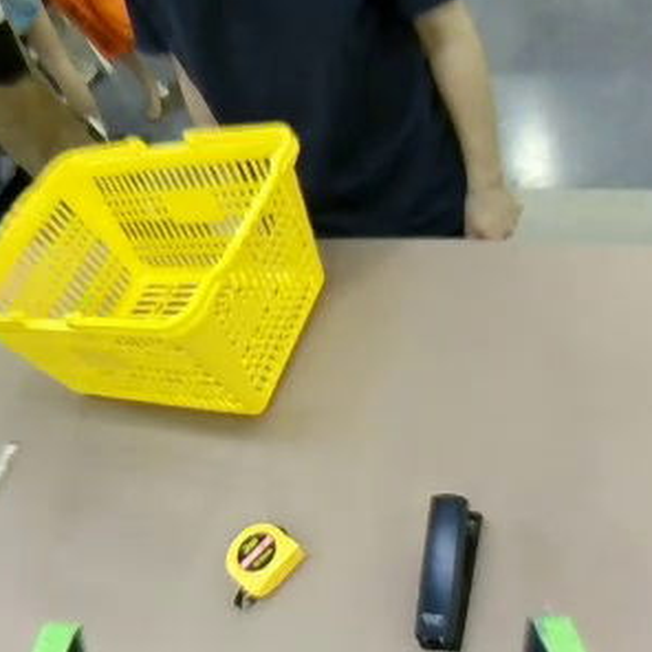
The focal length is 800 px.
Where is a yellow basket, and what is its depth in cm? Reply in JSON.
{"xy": [155, 276], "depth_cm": 100.4}
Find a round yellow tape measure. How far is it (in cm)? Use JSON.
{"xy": [263, 556], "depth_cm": 68.1}
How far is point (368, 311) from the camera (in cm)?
82.5
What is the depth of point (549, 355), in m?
0.703
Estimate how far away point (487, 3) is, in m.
2.855
